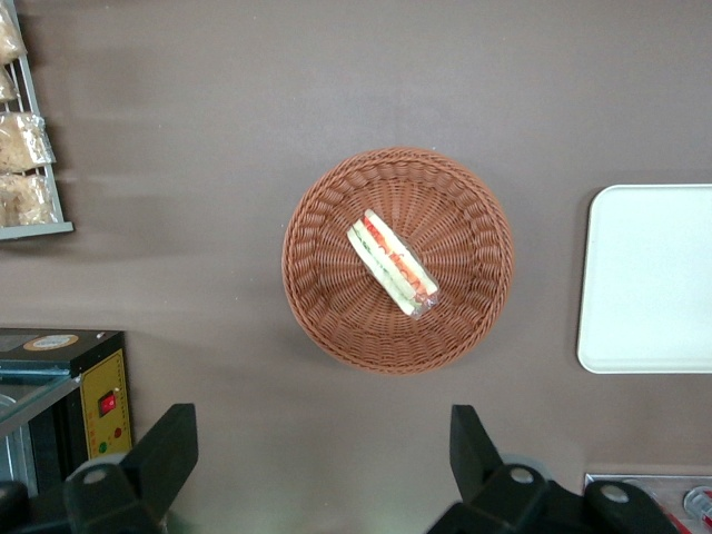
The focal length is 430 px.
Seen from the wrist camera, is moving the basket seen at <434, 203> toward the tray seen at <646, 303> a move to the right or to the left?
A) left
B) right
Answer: B
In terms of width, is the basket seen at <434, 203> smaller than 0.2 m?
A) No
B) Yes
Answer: A
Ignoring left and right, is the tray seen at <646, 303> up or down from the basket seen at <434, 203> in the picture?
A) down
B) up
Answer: A
